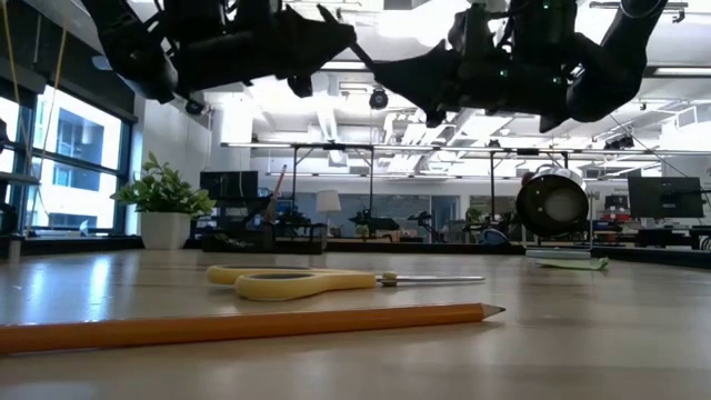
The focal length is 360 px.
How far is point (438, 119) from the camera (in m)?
0.472
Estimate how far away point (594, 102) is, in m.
0.385
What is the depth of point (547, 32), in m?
0.399
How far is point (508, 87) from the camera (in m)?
0.396
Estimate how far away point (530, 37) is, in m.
0.404
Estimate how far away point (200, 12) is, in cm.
42.1
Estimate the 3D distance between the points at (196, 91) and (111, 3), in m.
0.124
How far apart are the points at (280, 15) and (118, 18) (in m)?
0.184
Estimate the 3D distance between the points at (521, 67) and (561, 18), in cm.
7.5
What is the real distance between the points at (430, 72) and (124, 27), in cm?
34.1
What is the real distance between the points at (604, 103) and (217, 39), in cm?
43.2
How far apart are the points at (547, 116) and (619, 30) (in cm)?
11.2
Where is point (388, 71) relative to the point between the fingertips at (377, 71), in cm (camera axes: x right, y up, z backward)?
1.2, -0.4, 1.0
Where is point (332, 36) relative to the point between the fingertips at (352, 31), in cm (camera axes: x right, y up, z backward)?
-2.3, -1.1, 1.2
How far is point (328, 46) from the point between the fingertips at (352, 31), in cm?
3.6
